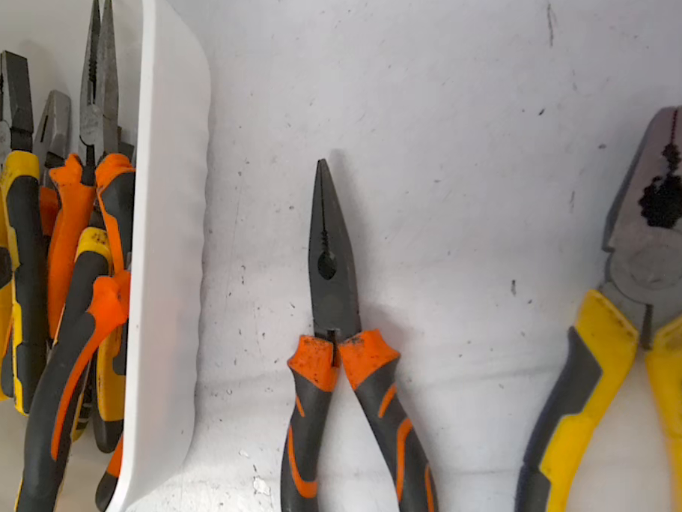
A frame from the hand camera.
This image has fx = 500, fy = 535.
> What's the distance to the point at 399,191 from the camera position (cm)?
approximately 21.7 centimetres
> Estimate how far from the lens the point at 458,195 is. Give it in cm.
approximately 21.1 centimetres
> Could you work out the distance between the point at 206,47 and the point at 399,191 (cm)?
approximately 11.9 centimetres
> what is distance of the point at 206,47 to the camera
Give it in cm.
approximately 25.1 centimetres
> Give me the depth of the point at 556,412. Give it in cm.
approximately 18.0 centimetres
